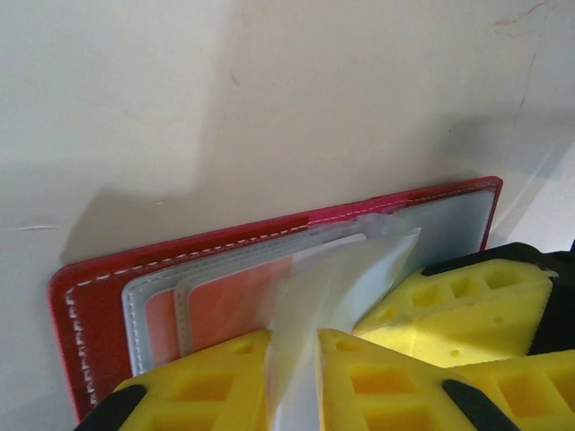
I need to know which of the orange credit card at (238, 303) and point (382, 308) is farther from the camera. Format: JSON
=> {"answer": "point (382, 308)"}
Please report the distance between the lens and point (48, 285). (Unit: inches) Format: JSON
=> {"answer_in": 2.5}
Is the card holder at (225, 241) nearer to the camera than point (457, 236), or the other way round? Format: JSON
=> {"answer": "card holder at (225, 241)"}
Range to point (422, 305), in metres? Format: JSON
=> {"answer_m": 0.117}
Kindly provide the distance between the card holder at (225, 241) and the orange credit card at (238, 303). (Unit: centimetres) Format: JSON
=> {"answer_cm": 1.6}
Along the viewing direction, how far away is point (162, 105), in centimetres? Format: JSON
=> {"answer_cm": 6.4}
